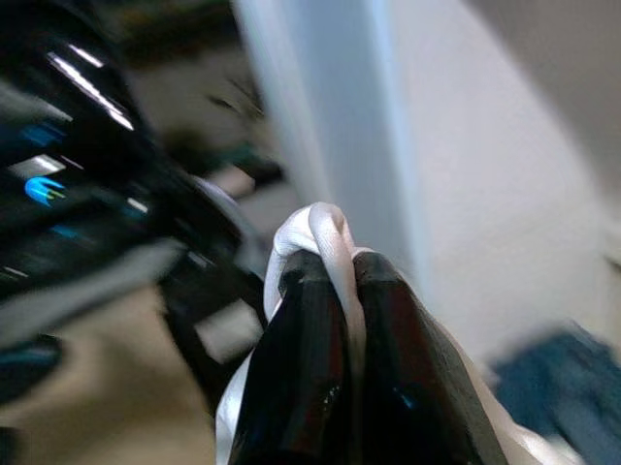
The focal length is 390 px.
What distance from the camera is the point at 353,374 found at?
6.5 cm

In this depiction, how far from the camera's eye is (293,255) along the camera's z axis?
0.090m

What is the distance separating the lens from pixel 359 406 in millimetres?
65

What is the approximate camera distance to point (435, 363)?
60mm

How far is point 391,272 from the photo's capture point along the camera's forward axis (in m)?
0.077

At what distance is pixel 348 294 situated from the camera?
0.071 m

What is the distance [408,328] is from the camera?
0.209 ft

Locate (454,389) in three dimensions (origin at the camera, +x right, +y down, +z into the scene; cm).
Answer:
(2.2, 2.4, 5.9)

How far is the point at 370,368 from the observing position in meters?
0.062

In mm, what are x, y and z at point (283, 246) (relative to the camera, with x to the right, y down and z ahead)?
(-7, 5, 96)

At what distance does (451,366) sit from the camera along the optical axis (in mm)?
62

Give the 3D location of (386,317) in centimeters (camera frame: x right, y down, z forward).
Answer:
(1.3, 1.5, 6.6)
